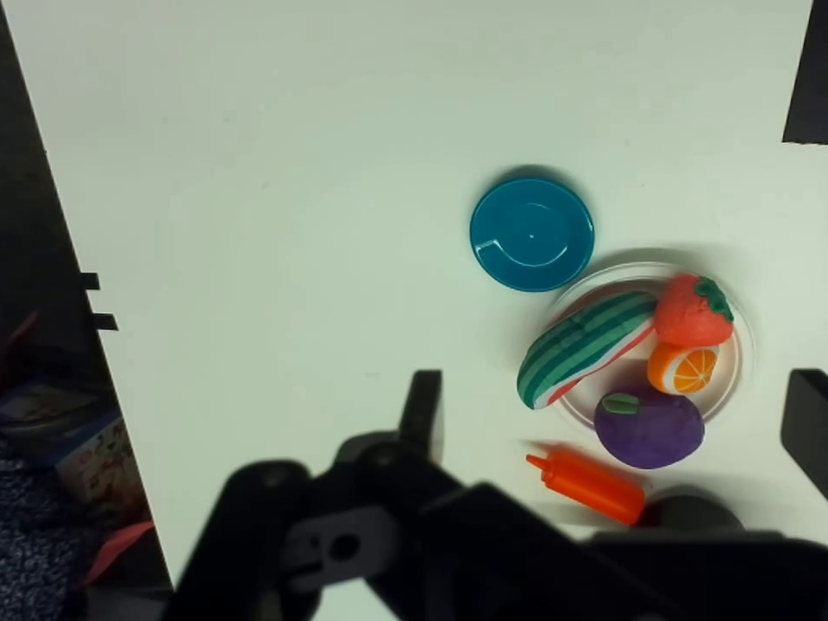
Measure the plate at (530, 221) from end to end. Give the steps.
Actual span ~ 10.0 cm
Edge pixels: (470, 235), (593, 235)
Span in pixels = 593 - 470 = 123 px
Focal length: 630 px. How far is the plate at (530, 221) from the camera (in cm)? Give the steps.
Depth = focal length * actual span / span in pixels = 630 * 10.0 / 123 = 51.2 cm
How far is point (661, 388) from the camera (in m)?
0.505
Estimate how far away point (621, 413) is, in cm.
51.6
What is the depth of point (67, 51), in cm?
50.6
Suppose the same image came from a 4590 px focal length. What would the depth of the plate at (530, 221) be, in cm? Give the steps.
Depth = focal length * actual span / span in pixels = 4590 * 10.0 / 123 = 373.2 cm
